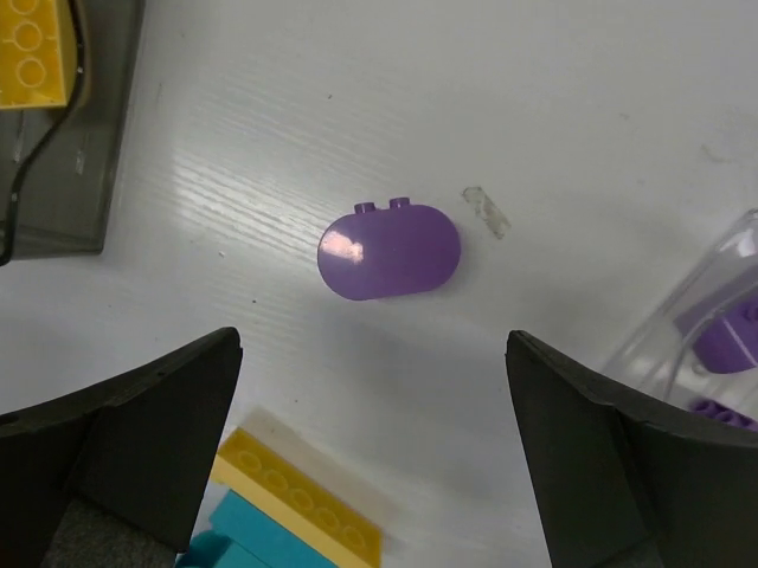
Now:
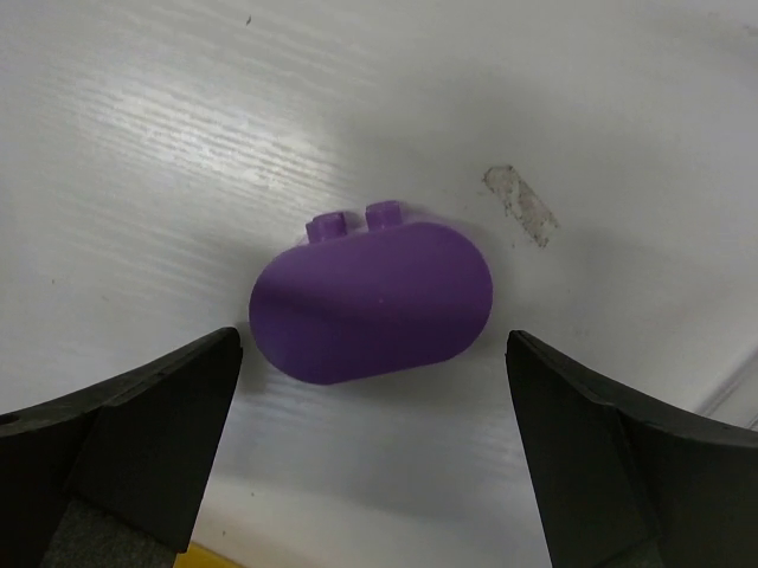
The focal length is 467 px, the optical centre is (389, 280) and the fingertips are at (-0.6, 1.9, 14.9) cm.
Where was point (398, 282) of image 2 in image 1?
[405, 238]
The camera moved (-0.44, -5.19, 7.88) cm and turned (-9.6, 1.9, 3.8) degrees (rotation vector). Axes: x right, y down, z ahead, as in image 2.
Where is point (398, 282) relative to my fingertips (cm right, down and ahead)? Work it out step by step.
Same point in image 1: (405, 238)
Lens distortion: small
With the camera's turn undone = (405, 238) rotated by (9.6, -1.9, -3.8) degrees = (384, 157)
Shift in y = 157 − 282 = -125 px
Pixels from centre = 157 − 280 = -123 px
Depth = (focal length × move down − pixels from centre × move ahead) / shift = (467 × (-5.19) − (-123) × 7.88) / (-125) = (-2423.73 − (-969.24)) / (-125) = -1454.49 / (-125) = 11.6 cm
Right of the camera = (x − centre x) × depth / focal length = (398 − 389) × 11.6 / 467 = 0.2 cm
Down from the camera = (y − centre y) × depth / focal length = (282 − 280) × 11.6 / 467 = 0.0 cm
From the fingertips = (right, down, depth) − fingertips = (0.2, 0.0, 11.6) − (-0.6, 1.9, 14.9) = (0.8, -1.9, -3.3) cm
Between the fingers? no
